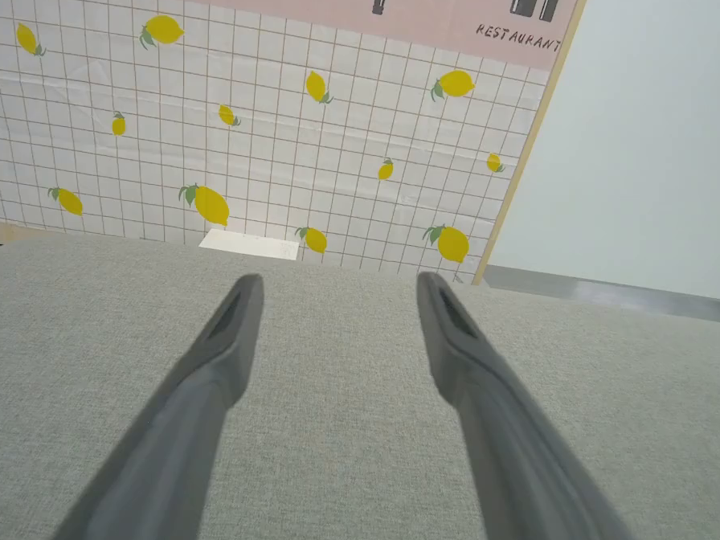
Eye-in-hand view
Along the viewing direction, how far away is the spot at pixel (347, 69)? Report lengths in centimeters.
77.8 cm
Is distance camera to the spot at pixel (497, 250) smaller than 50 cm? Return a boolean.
false
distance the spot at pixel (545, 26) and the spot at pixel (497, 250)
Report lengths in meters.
0.591 m
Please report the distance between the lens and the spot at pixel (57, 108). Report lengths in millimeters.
767 mm
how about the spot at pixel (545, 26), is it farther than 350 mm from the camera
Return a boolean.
true
